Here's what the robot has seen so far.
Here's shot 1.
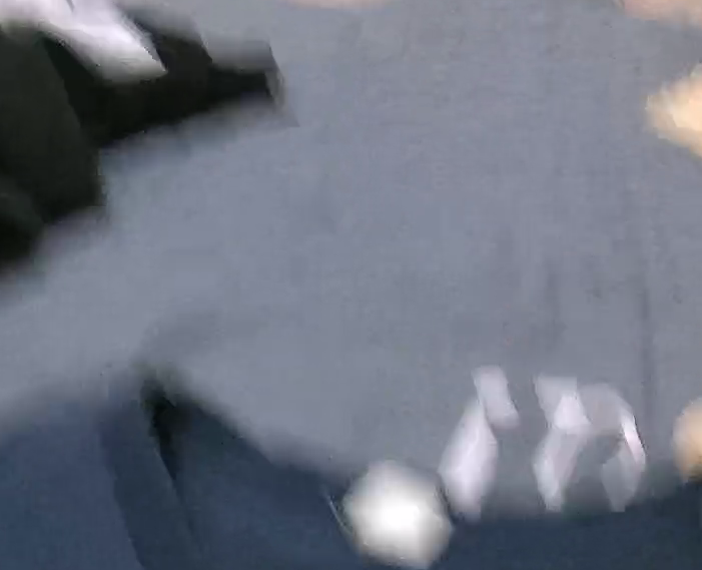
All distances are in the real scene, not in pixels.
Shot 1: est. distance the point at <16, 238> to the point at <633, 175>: 352 mm
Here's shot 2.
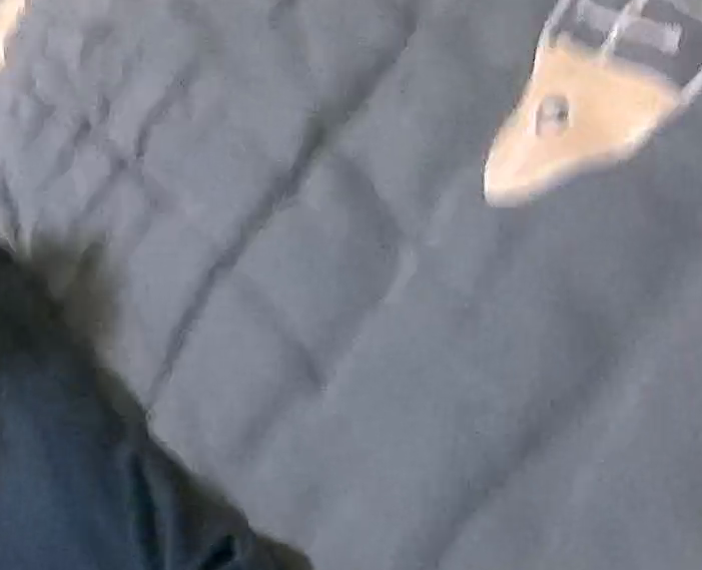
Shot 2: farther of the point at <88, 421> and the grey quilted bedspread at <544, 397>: the point at <88, 421>
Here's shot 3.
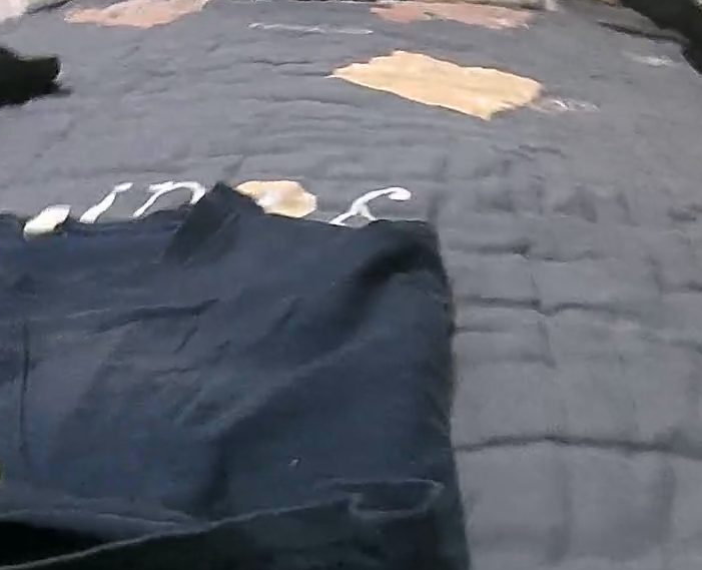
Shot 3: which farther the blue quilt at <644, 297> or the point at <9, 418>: the blue quilt at <644, 297>
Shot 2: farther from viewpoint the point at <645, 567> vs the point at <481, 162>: the point at <481, 162>
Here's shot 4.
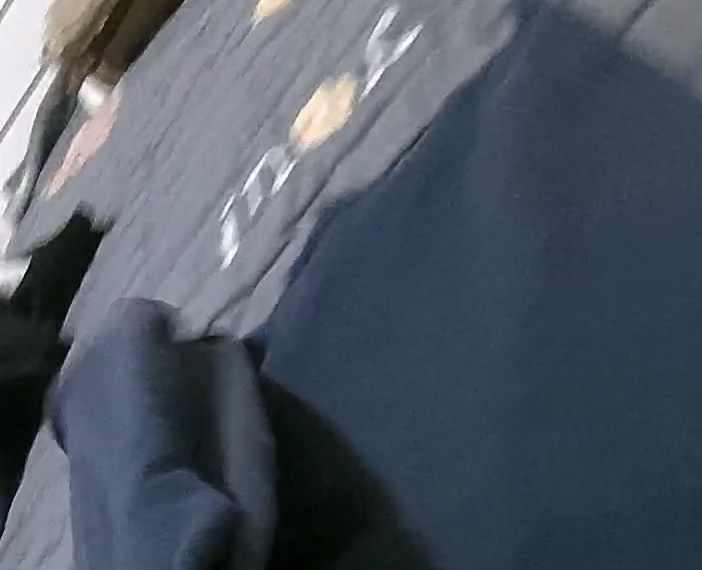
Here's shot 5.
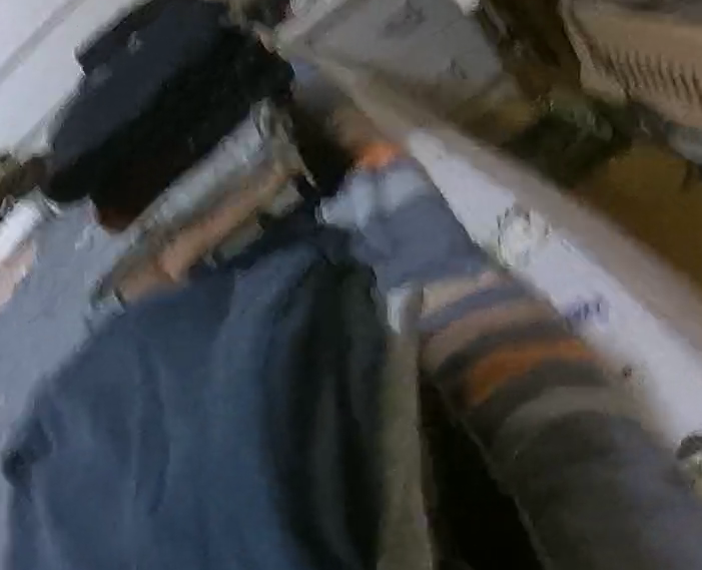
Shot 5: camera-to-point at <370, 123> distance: 751 mm
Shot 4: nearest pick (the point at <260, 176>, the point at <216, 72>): the point at <260, 176>
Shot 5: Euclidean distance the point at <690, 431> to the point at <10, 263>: 1391 mm
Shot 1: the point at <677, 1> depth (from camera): 892 mm
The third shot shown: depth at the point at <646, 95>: 793 mm
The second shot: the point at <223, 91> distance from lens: 260 mm
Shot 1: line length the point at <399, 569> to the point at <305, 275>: 168 mm
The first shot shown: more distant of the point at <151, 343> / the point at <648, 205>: the point at <648, 205>
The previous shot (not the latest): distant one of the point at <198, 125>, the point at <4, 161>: the point at <4, 161>
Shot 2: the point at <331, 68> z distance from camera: 224 mm
